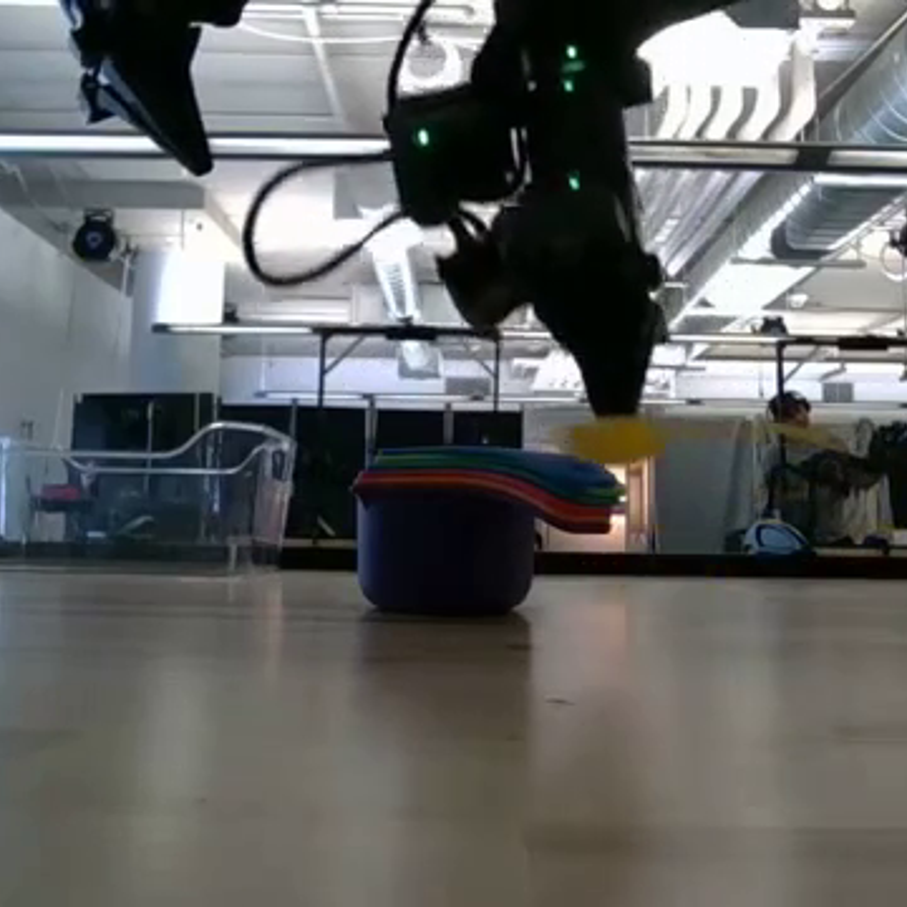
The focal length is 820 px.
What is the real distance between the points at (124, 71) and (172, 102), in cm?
3.0
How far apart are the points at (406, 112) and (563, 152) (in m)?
0.105
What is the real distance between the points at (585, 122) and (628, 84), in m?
0.045
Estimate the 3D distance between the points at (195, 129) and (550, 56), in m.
0.218
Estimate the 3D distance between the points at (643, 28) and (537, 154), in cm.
10.1
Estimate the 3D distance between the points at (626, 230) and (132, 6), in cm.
31.4
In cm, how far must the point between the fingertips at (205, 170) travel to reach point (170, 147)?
2.4
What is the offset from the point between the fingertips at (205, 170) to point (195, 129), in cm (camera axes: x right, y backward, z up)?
-0.2, 1.3, 2.0
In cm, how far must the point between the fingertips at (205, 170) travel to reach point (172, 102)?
4.2
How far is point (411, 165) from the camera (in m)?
0.466
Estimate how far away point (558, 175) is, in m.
0.443
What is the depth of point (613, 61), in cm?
45.9
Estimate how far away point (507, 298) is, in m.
0.473
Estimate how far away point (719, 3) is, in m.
0.473
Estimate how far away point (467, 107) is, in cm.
46.5
